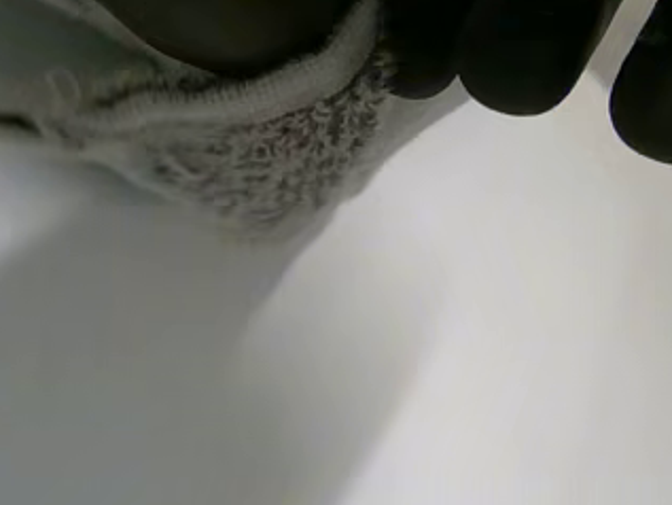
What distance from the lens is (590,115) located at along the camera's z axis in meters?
0.577

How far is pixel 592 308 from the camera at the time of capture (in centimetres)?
39.8

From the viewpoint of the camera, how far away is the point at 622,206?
508 millimetres

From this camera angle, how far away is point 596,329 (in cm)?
39.0

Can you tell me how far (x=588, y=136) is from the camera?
21.54 inches

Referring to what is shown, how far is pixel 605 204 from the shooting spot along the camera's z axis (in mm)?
488

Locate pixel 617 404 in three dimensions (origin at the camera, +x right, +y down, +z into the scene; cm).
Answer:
(12.4, 6.7, 36.7)

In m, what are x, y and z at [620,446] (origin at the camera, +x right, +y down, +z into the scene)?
(0.119, 0.081, 0.349)

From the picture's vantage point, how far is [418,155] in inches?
14.55

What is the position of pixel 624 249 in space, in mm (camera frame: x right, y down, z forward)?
(165, -2, 467)

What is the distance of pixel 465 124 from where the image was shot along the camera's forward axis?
0.429 m

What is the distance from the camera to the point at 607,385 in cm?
36.8
